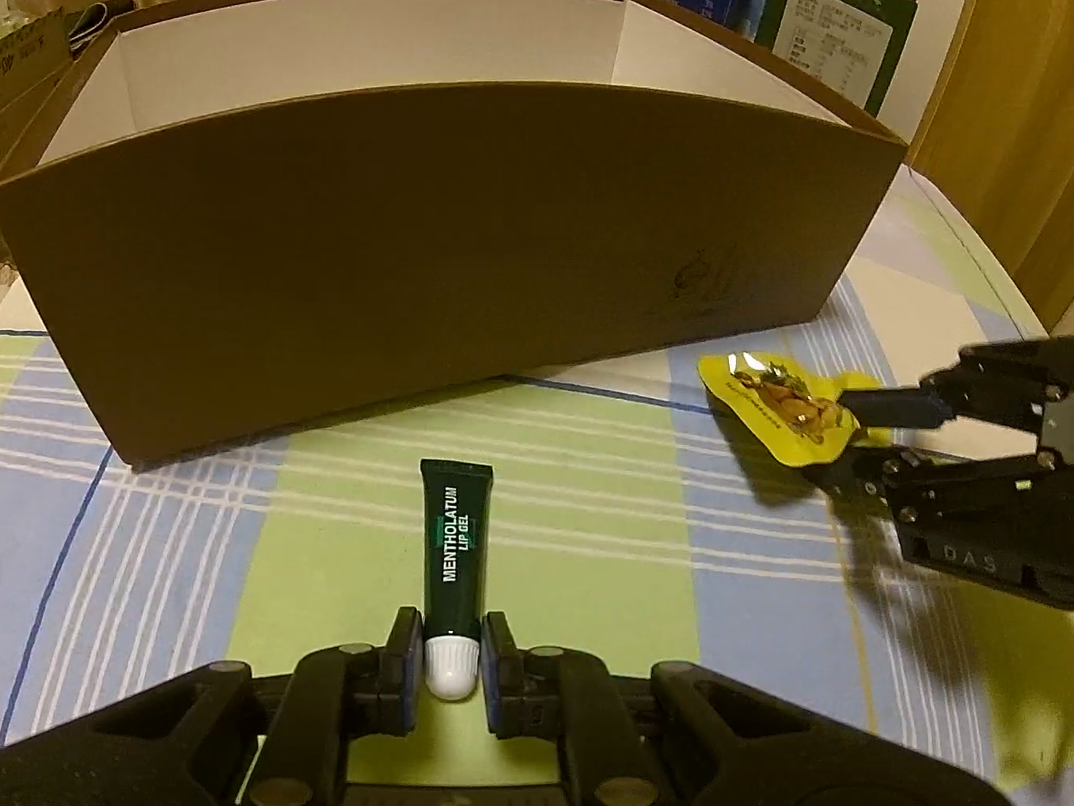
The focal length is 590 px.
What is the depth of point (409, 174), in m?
0.14
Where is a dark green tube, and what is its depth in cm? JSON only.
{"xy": [455, 549], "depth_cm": 15.9}
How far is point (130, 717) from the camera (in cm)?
7.4
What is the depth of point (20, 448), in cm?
19.1
